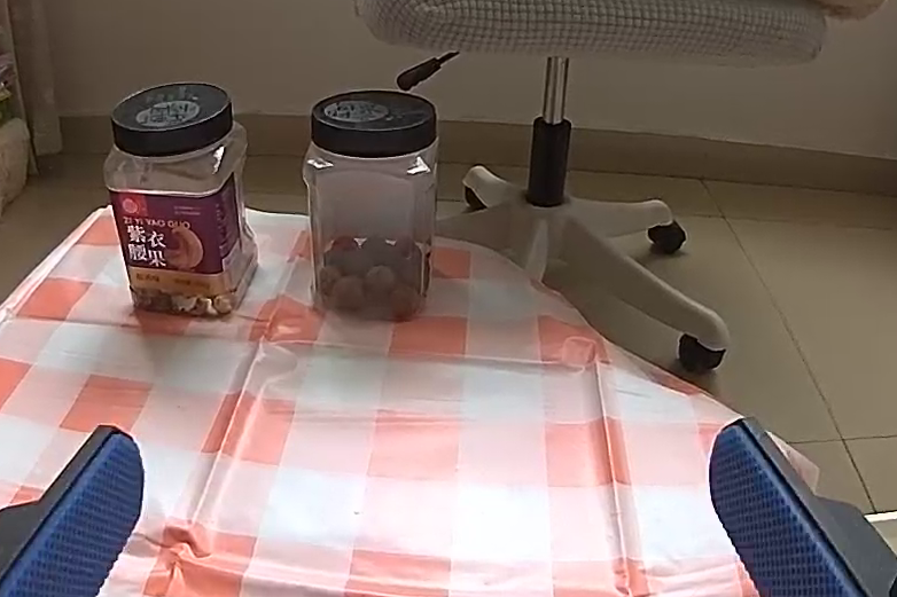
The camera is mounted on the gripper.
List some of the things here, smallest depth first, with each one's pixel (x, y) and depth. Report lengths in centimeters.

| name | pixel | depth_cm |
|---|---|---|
| clear plastic jar | [172, 169] | 48.2 |
| clear plastic jar | [369, 169] | 49.6 |

